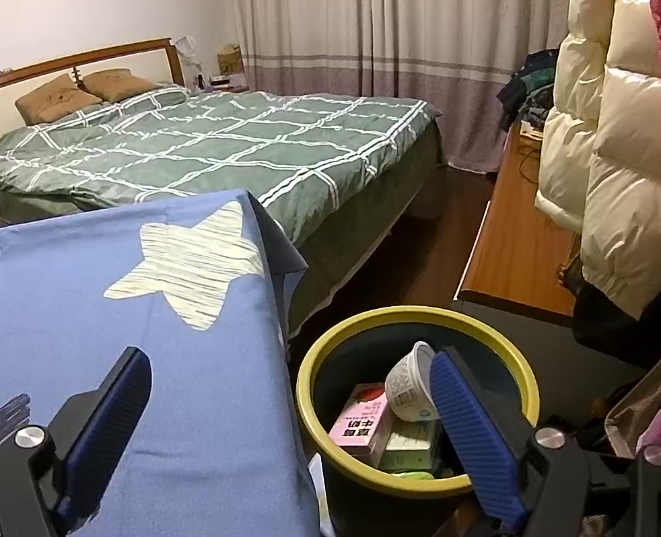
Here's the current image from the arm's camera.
**Estimate how far from the lens the point at 316,258 is.**
The z-distance from the camera to the point at 316,258 is 1.15 m.

**Depth order question: does the point at 538,140 come after the point at 100,108 going away from the camera?**
no

**For this image, determine the depth of the point at 11,17.**
From the lens, the point at 11,17 is about 1.62 m away.

**Along the viewing direction, how far away is the point at 563,416?**
The scene depth at the point at 563,416 is 0.70 m.

**Estimate how far from the lens the point at 198,98 is.**
From the viewpoint of this photo, the point at 198,98 is 2.45 m away.

